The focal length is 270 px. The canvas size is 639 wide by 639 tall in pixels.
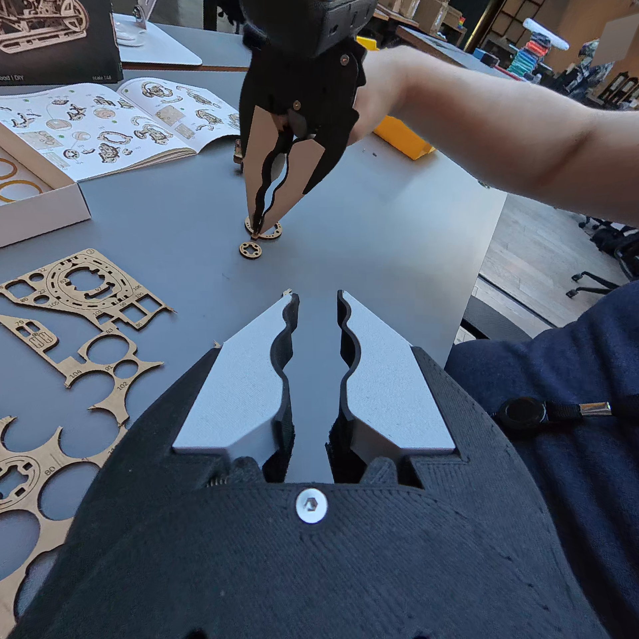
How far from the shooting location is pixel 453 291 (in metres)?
0.35

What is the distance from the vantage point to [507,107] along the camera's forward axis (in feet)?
0.81

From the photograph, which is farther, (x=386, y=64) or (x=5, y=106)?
(x=5, y=106)

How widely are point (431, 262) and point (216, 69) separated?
540 millimetres

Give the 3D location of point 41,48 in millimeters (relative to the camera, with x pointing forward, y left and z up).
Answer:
(285, 296, 288)

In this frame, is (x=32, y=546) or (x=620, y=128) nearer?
(x=32, y=546)

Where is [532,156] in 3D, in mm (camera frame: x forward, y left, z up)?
(262, -208, 159)

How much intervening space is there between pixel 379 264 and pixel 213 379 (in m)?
0.28

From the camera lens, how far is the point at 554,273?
92.83 inches

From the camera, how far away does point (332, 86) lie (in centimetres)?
19.3

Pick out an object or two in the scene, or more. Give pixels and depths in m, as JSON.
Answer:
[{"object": "grey table", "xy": [397, 242], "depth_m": 0.372}, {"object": "white cardboard box", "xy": [38, 211], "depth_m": 0.193}, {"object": "yellow bin", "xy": [402, 136], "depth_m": 0.553}, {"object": "instruction booklet", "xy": [114, 121], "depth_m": 0.296}, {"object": "dark product box", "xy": [59, 38], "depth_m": 0.289}]

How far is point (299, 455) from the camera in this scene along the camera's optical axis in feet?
0.59

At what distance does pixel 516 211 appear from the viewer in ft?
9.73

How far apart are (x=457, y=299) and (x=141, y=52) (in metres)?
0.61

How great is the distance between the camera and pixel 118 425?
155mm

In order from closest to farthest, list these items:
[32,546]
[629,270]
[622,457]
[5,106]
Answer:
[32,546]
[622,457]
[5,106]
[629,270]

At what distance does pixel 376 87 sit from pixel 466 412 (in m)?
0.28

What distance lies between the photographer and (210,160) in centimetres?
33.2
